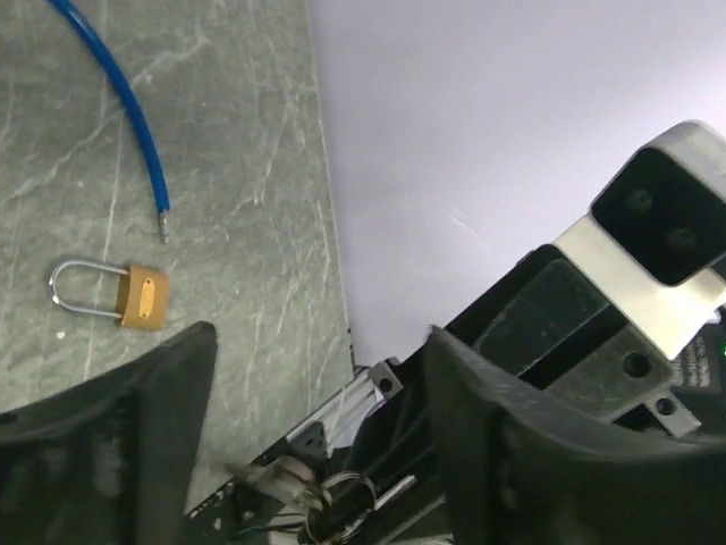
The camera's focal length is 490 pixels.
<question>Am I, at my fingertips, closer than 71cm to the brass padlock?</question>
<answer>Yes</answer>
